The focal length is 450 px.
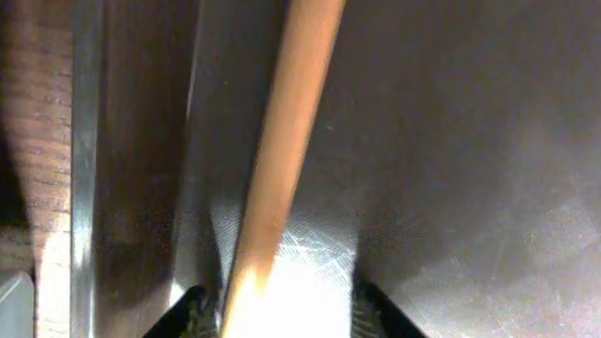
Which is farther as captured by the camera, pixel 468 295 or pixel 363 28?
pixel 468 295

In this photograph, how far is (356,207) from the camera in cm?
8.3

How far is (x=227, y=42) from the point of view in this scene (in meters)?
0.07

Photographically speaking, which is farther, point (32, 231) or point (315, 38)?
point (32, 231)

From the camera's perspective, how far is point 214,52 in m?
0.07

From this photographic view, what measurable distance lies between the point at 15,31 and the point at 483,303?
0.335 feet

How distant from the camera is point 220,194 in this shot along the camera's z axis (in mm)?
82

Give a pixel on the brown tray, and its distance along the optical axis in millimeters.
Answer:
[521, 107], 76 millimeters

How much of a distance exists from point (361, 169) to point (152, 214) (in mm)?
39

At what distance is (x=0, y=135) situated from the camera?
8.0 centimetres

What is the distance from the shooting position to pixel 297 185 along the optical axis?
0.267 ft

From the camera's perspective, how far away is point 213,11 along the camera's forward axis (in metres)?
0.07

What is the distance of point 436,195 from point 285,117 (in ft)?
0.10

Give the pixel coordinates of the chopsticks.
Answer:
(298, 79)

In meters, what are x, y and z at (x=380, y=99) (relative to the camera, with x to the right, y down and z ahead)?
(0.013, -0.011, 0.074)

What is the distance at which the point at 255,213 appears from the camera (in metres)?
0.08

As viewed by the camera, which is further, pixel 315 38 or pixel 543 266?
pixel 543 266

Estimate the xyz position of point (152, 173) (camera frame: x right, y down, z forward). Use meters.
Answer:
(-0.026, 0.001, 0.079)
